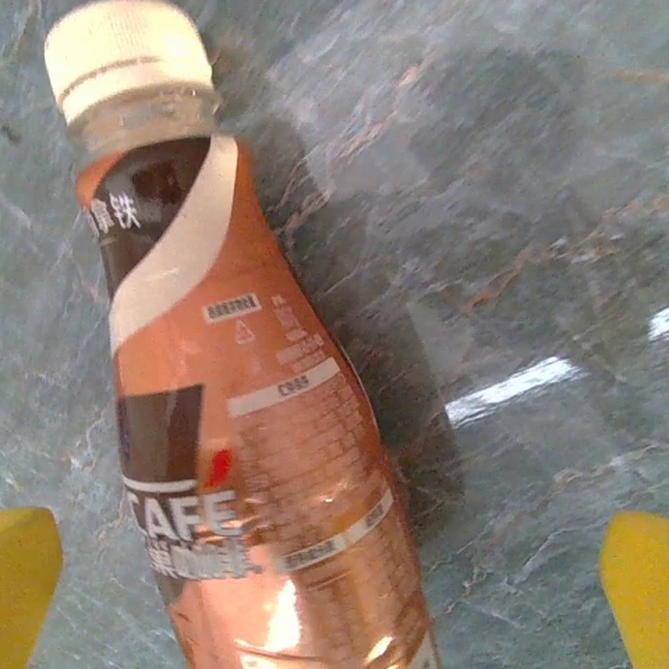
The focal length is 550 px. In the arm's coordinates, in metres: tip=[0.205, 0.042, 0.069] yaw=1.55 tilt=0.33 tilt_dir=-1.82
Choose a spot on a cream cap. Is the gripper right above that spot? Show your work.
Cream cap: pixel (110, 48)
Where the gripper would land: (356, 481)
Gap right in the picture: about -0.054 m
Gap up in the picture: about 0.079 m
Picture right, in the arm's axes = (cos(yaw), sin(yaw)) = (cos(1.55), sin(1.55)) = (0.021, 1.000)
Picture up, in the arm's axes = (-sin(yaw), cos(yaw)) = (-1.000, 0.021)
Move = gap right * picture right + gap up * picture up = -0.054 * (0.021, 1.000) + 0.079 * (-1.000, 0.021) = (-0.080, -0.052) m
Target = tip + move = (0.205, 0.042) + (-0.080, -0.052) = (0.125, -0.010) m
Distance to move = sqrt((-0.080)^2 + (-0.052)^2) = 0.095 m
Lined up (within 0.02 m)? 0.095 >= 0.02, so no
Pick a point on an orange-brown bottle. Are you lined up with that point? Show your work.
Orange-brown bottle: pixel (259, 484)
Where the gripper would land: (356, 481)
Gap right in the picture: about -0.015 m
Gap up in the picture: about 0.003 m
Picture right, in the arm's axes = (cos(yaw), sin(yaw)) = (cos(1.55), sin(1.55)) = (0.021, 1.000)
Picture up, in the arm's axes = (-sin(yaw), cos(yaw)) = (-1.000, 0.021)
Move = gap right * picture right + gap up * picture up = -0.015 * (0.021, 1.000) + 0.003 * (-1.000, 0.021) = (-0.003, -0.015) m
Target = tip + move = (0.205, 0.042) + (-0.003, -0.015) = (0.202, 0.027) m
Distance to move = sqrt((-0.003)^2 + (-0.015)^2) = 0.015 m
Lined up (within 0.02 m)? 0.015 < 0.02, so yes
